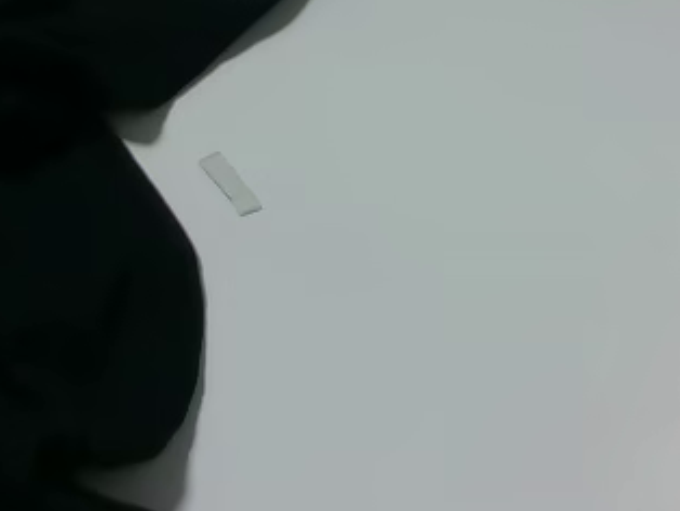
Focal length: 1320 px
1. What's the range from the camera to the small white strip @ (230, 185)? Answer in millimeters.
483 millimeters.
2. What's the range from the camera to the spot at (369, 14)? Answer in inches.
21.6 inches.
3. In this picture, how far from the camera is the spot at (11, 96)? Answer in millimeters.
479 millimeters.
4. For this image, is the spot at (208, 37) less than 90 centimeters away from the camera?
Yes.
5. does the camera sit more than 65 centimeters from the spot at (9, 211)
No.
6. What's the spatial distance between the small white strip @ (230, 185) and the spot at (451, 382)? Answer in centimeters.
11.1 centimeters.
